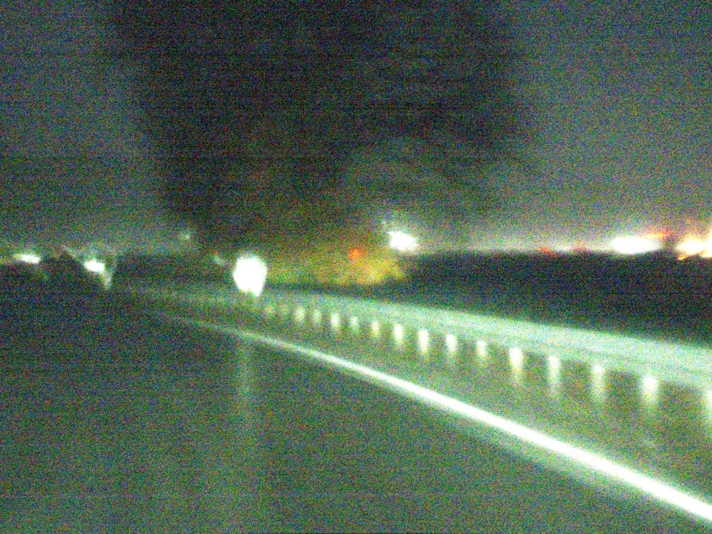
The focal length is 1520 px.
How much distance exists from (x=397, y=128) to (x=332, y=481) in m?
23.7

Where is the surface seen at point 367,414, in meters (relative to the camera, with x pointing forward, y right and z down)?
(13.91, 0.11, 1.34)

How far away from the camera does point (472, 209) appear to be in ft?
107

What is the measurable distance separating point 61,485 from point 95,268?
47.4 meters

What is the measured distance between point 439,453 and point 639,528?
2982mm

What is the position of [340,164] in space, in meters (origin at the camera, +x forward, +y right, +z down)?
(37.92, -0.40, -2.53)

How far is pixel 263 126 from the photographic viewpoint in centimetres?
3508

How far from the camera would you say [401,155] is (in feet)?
113

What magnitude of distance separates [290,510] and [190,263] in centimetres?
4267

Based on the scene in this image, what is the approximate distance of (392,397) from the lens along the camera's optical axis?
15.2 metres

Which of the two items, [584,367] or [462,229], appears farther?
[462,229]

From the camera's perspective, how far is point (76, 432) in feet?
41.0

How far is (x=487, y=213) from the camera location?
110 feet

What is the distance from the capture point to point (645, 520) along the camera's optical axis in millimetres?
8328

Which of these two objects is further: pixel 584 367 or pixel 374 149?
pixel 374 149

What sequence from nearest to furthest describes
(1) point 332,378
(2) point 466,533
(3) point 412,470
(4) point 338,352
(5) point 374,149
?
1. (2) point 466,533
2. (3) point 412,470
3. (1) point 332,378
4. (4) point 338,352
5. (5) point 374,149

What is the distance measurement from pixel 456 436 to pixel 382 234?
21.7m

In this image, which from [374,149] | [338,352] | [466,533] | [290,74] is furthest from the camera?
[290,74]

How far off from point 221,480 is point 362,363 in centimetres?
995

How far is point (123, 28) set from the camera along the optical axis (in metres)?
41.2

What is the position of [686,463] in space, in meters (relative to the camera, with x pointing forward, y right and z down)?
(10.57, 2.29, 1.35)

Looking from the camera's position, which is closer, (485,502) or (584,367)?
(485,502)

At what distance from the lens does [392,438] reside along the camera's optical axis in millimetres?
12096
